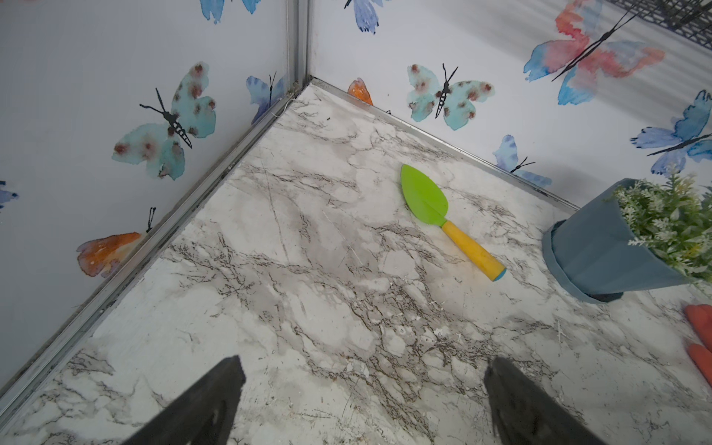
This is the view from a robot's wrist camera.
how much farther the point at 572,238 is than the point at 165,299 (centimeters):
10.3
